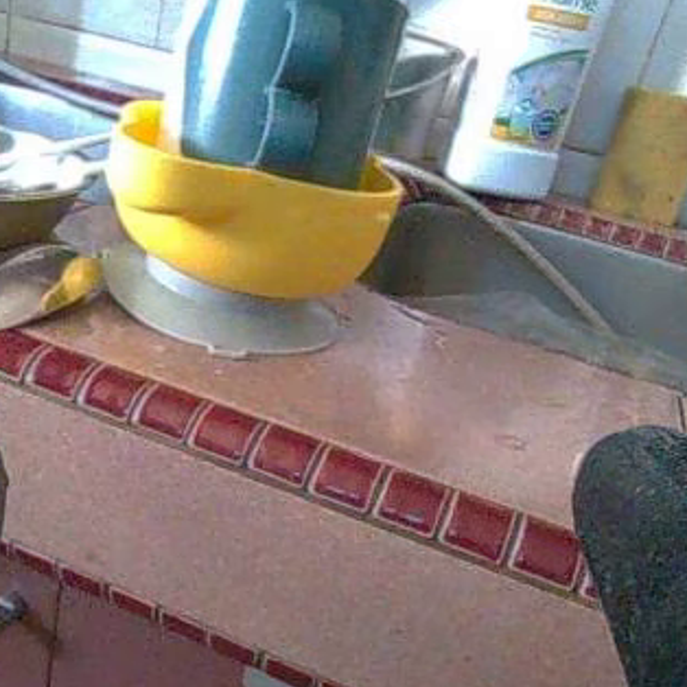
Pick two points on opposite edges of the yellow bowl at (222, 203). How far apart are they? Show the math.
True span ~ 9.7 cm
Edge pixels: (108, 173), (379, 245)
Span in pixels = sqrt((379 - 108)**2 + (245 - 173)**2) = 280 px
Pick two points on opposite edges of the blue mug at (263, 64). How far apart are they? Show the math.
True span ~ 6.8 cm
Edge pixels: (189, 46), (384, 95)
Span in pixels = sqrt((384 - 189)**2 + (95 - 46)**2) = 201 px
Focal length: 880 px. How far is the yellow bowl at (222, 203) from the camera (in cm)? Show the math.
Distance from the camera = focal length * true span / span in pixels = 880 * 9.7 / 280 = 30.5 cm
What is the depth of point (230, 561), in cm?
27.6
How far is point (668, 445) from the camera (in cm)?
9.1
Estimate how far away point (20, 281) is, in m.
0.316
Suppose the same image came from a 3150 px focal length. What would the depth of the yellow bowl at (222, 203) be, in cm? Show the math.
Distance from the camera = focal length * true span / span in pixels = 3150 * 9.7 / 280 = 109.1 cm
